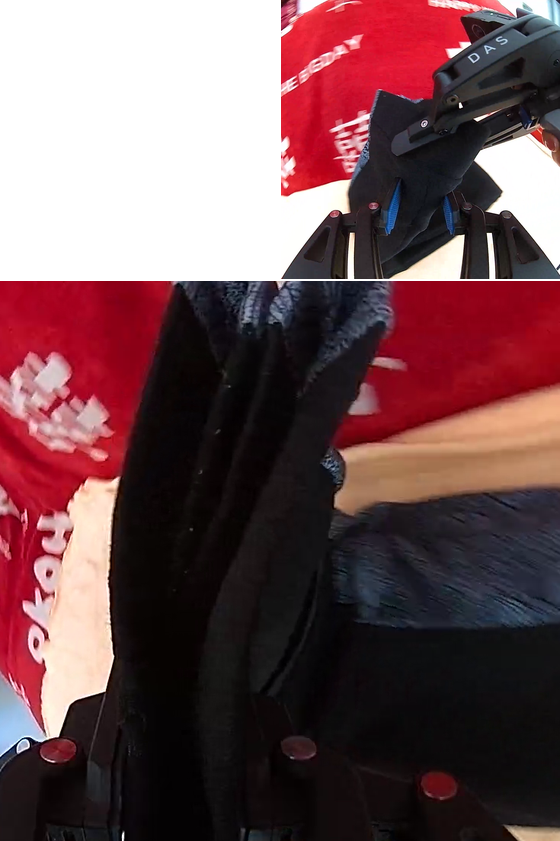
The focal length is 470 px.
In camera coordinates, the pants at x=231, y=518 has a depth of 72mm.
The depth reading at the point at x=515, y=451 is 272mm.
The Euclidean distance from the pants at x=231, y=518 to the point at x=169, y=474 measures 12mm.
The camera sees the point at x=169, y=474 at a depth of 71mm.
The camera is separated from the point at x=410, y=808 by 72mm.
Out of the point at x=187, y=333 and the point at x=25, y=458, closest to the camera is the point at x=187, y=333.
